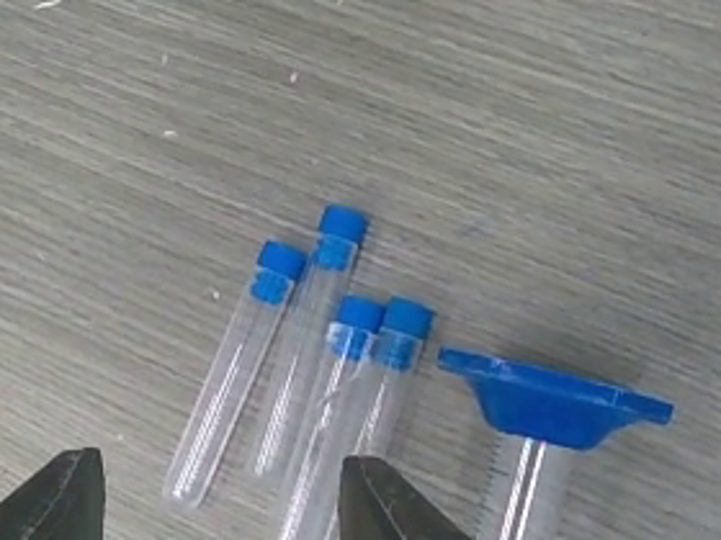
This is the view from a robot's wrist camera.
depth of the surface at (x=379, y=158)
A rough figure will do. 12 inches
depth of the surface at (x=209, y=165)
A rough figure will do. 12 inches
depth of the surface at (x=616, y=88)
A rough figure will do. 12 inches
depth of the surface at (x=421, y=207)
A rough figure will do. 12 inches
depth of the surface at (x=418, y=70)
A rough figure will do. 12 inches
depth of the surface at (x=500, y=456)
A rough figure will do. 11 inches
